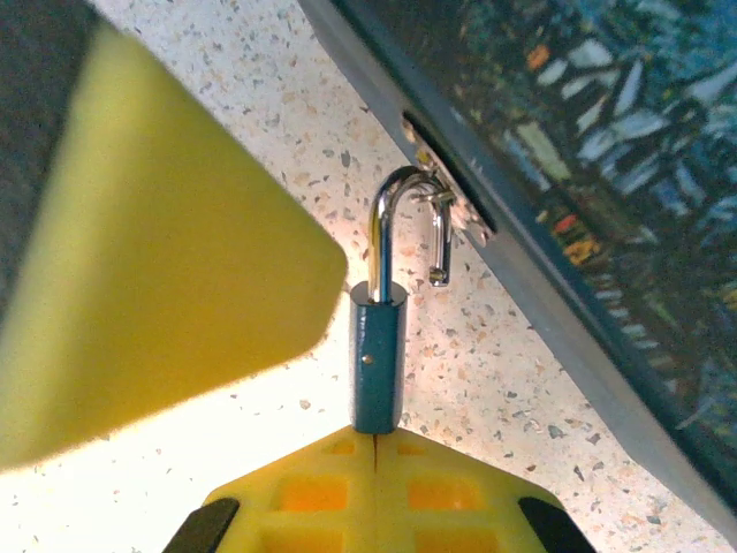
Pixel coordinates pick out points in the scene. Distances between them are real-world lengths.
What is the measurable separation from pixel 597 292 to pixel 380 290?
0.130 ft

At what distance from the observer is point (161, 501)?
5.59 inches

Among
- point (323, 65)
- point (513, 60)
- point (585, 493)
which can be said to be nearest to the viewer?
point (513, 60)

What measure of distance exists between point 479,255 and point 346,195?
0.142ft

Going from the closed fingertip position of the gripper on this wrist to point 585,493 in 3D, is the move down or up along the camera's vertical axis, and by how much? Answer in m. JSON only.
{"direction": "down", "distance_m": 0.022}

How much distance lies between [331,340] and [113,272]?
3.98 inches

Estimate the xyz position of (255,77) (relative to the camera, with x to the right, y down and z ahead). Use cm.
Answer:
(-3.7, -6.5, 14.4)

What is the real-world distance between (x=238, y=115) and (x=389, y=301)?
9.4 centimetres

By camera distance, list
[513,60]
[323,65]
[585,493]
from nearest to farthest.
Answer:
[513,60], [585,493], [323,65]

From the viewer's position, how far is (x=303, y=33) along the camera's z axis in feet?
0.463

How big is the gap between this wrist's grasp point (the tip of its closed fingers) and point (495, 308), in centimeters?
5.4

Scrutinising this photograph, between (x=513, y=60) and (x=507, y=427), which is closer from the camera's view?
(x=513, y=60)

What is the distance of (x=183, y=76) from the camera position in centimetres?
14.9

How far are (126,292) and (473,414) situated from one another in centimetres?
10.8

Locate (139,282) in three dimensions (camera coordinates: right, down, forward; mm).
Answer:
(-19, 0, 37)

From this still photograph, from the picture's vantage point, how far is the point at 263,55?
0.143 metres

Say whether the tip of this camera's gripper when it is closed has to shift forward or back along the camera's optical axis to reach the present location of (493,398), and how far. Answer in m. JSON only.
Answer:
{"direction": "forward", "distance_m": 0.032}

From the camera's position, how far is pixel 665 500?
115 mm

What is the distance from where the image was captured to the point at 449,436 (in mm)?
126

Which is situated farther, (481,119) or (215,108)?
(215,108)

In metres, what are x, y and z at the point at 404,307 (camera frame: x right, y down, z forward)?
(0.007, 0.005, 0.085)

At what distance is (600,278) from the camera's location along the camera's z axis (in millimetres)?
51

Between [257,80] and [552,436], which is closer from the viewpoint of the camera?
[552,436]

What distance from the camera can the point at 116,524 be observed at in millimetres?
144

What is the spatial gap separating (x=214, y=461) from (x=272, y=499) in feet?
0.278

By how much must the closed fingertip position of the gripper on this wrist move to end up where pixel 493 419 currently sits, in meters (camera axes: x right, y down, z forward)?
(0.033, 0.004, 0.031)

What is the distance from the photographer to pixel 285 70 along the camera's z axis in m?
0.142
